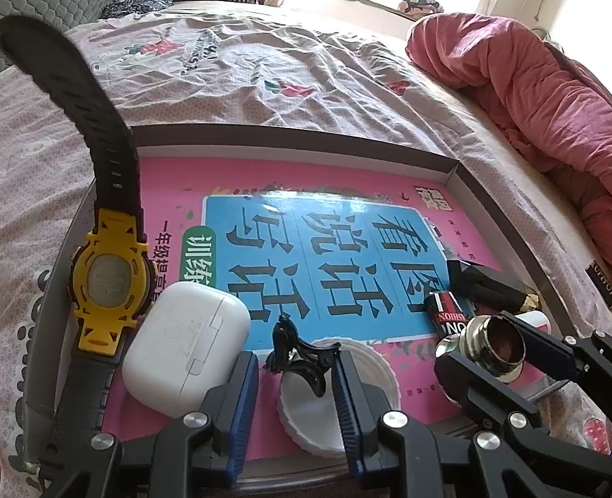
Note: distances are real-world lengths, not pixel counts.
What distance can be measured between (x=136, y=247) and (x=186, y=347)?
0.166ft

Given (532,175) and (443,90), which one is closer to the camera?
(532,175)

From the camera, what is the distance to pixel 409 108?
0.449m

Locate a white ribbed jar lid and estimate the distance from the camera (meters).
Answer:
[305,413], 0.111 meters

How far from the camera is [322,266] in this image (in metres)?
0.182

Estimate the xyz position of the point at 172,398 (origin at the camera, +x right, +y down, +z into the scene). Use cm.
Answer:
(-4.9, 5.4, 9.7)

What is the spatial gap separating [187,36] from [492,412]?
27.40 inches

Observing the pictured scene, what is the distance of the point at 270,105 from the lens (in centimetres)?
33.5

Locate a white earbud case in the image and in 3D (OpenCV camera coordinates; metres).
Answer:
(188, 347), at (-0.046, 0.037, 0.110)

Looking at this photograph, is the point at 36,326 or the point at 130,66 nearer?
the point at 36,326

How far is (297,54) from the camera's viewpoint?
497mm

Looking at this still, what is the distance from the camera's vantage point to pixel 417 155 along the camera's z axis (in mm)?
279

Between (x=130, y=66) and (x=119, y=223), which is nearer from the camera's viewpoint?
(x=119, y=223)

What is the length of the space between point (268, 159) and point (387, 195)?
0.103 m

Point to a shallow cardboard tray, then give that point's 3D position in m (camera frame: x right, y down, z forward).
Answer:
(493,209), at (0.170, -0.040, 0.247)

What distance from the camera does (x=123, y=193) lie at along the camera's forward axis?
0.104m

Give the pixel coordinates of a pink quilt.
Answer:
[554, 117]

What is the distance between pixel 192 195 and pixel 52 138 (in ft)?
0.589

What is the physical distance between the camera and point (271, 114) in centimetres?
31.0

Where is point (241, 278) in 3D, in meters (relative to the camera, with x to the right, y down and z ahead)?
(-0.035, 0.015, 0.164)

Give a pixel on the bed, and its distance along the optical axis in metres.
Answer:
[249,71], 0.390 metres

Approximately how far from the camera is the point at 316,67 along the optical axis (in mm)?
449

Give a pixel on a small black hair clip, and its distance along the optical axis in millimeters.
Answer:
(300, 357), 116 millimeters
